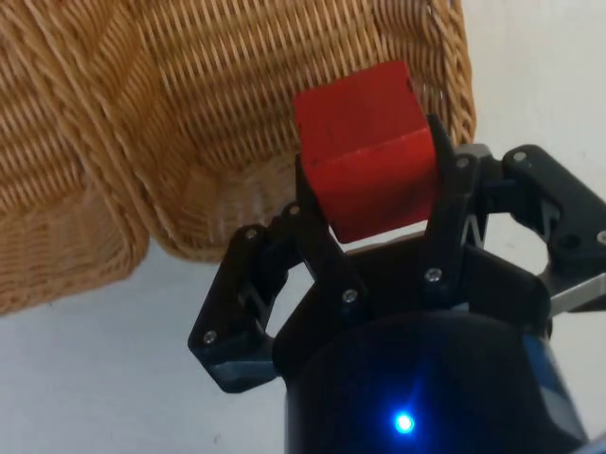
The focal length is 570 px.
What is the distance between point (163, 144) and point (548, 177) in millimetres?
224

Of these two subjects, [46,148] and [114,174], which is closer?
[114,174]

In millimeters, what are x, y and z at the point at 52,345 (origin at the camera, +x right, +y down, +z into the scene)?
(-203, 88, 468)

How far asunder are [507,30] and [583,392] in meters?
0.410

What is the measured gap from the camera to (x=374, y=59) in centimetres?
34.1

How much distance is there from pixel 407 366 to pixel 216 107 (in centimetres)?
26.3

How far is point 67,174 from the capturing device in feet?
1.195

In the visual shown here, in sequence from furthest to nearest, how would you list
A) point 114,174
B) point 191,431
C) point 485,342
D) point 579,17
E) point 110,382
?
point 191,431 → point 110,382 → point 579,17 → point 114,174 → point 485,342

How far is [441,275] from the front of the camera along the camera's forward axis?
13.5 centimetres

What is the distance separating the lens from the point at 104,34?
0.287 m

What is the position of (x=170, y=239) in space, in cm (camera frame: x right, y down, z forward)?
(-7.8, 0.1, 33.4)

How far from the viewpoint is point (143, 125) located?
0.313m

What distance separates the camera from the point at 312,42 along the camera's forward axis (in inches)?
12.90

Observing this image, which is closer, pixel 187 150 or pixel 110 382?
pixel 187 150

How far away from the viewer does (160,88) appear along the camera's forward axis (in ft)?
1.092

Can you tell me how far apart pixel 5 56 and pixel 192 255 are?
14.9cm

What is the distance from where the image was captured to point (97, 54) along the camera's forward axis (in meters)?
0.280
